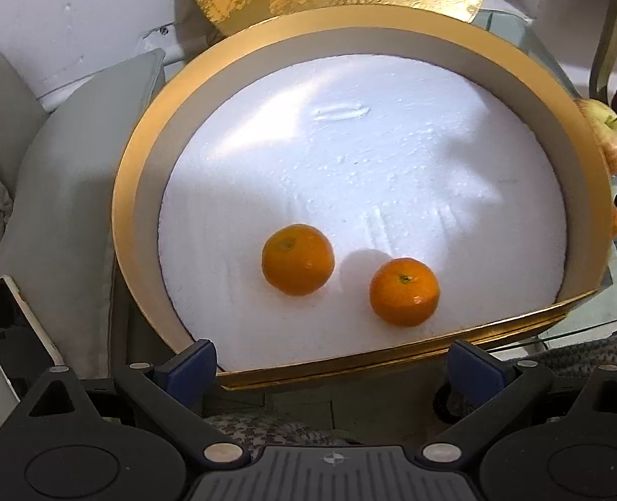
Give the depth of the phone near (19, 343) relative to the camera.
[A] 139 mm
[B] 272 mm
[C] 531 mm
[B] 272 mm
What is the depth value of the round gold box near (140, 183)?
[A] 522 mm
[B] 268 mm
[B] 268 mm
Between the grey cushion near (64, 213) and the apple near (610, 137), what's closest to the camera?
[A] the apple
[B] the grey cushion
[A] the apple
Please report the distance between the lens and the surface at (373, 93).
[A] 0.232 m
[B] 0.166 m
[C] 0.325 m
[C] 0.325 m
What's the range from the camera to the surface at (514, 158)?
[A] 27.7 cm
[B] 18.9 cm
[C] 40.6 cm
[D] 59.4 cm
[A] 27.7 cm
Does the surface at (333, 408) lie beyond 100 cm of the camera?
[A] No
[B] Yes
[A] No
